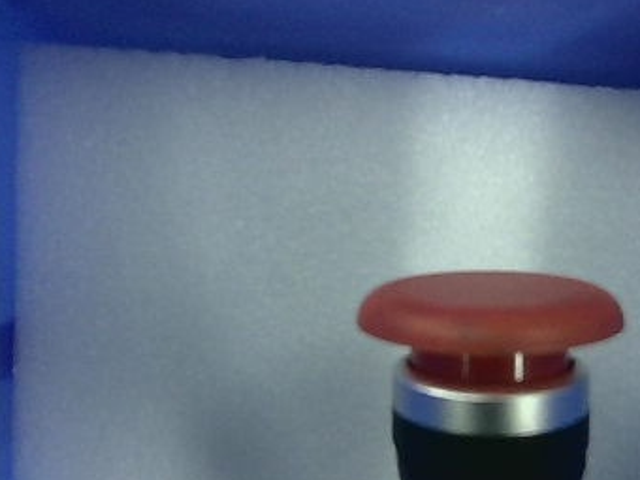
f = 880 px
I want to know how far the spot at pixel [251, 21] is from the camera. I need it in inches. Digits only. 6.3
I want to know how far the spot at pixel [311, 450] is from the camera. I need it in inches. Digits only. 6.9
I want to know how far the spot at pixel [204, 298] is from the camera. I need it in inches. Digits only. 6.9
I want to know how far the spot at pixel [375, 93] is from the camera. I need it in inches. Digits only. 6.7
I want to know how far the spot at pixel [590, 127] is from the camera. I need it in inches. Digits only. 6.5
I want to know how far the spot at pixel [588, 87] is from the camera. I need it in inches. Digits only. 6.5
